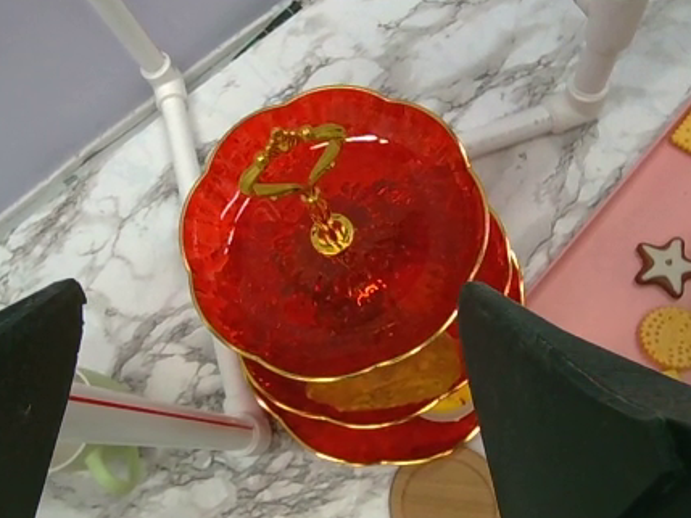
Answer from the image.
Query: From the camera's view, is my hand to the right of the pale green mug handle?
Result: Yes.
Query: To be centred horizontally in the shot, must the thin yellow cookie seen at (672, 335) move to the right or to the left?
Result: left
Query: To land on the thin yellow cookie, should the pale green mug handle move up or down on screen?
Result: up
